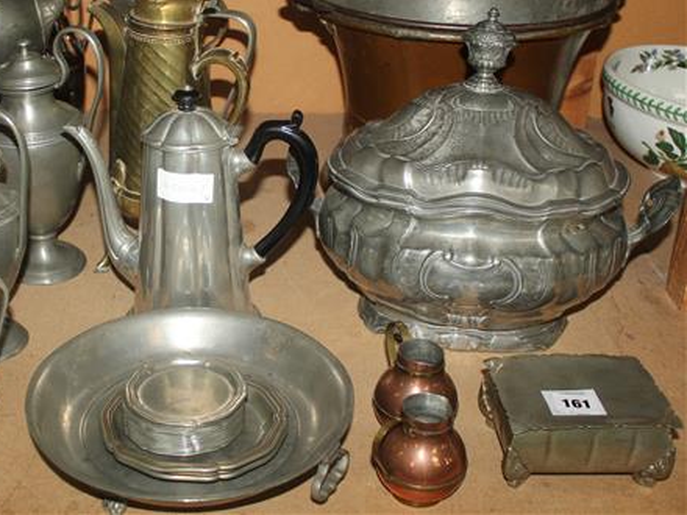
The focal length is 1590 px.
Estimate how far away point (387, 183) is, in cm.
146.1
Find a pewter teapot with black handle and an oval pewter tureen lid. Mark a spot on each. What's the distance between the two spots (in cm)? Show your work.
Pewter teapot with black handle: at (195, 208), depth ≈ 144.9 cm
Oval pewter tureen lid: at (478, 149), depth ≈ 145.2 cm
Gap across the image ≈ 26.3 cm
Depth gap = 145.2 − 144.9 = 0.3 cm
Straight-line distance = √(gap across the image² + depth gap²) = √(26.3² + 0.3²) = 26.3 cm
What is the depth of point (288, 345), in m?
1.424
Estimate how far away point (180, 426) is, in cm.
130.6
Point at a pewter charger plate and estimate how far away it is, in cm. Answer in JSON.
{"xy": [197, 337], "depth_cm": 144.2}
